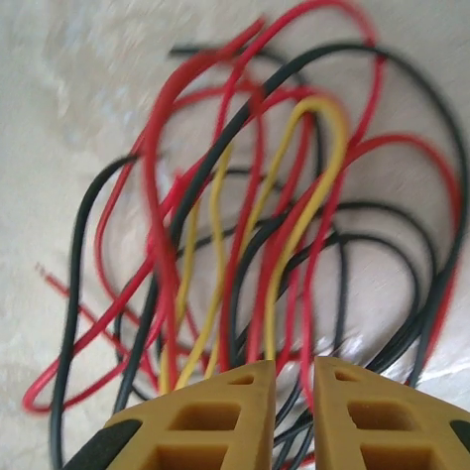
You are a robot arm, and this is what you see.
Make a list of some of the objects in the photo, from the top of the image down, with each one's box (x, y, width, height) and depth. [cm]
1. yellow wire: [265, 96, 83, 264]; 11.7 cm
2. black wire: [275, 233, 145, 235]; 13.6 cm

